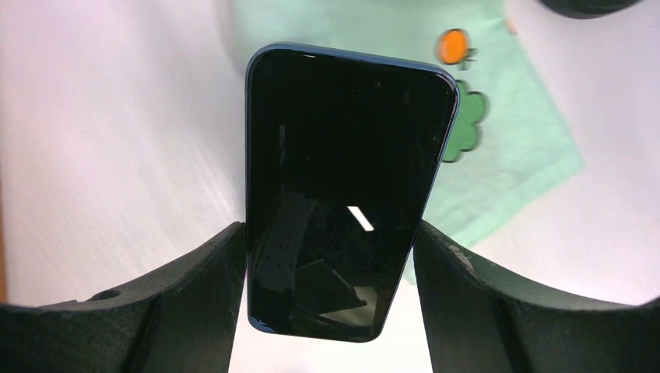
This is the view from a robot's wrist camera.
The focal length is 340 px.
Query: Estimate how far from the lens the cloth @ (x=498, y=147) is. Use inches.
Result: 8.3
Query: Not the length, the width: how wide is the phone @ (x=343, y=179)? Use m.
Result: 0.069
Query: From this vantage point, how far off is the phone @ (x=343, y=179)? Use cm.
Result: 12.5
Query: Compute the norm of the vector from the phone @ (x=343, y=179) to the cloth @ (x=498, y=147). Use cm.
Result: 13.4
